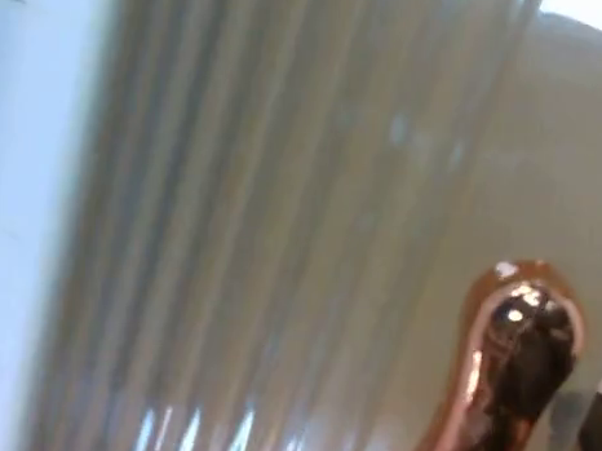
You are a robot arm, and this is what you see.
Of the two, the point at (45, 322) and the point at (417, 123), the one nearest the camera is the point at (417, 123).
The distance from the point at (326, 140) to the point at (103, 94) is 14.7 cm.
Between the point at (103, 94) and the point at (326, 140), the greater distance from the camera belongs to the point at (103, 94).
